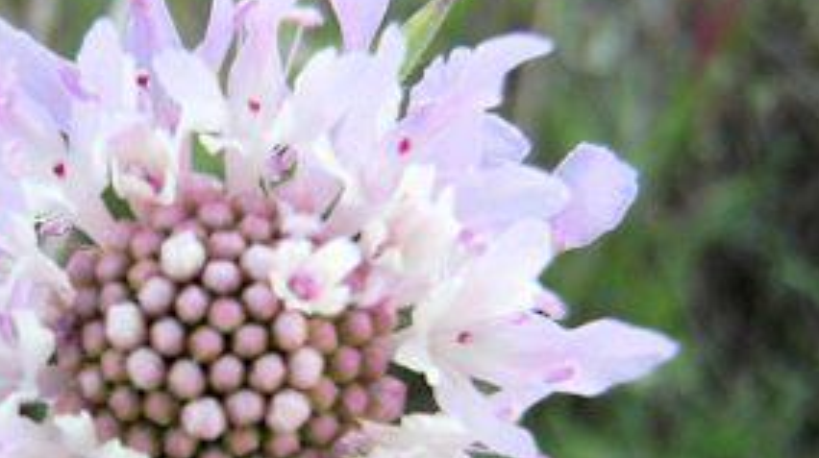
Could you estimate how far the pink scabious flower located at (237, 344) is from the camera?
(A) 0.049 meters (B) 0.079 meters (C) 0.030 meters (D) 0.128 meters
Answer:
(D)
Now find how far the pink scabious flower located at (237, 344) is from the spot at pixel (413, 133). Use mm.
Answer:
13 millimeters
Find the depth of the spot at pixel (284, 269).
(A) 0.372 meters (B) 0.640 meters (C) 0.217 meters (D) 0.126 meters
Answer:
(D)
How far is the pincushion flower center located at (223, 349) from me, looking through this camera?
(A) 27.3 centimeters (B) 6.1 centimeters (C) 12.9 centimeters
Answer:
(C)
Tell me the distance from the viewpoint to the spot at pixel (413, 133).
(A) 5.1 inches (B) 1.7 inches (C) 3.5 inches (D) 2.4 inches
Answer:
(A)
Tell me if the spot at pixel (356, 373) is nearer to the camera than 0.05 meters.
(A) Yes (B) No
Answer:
(B)
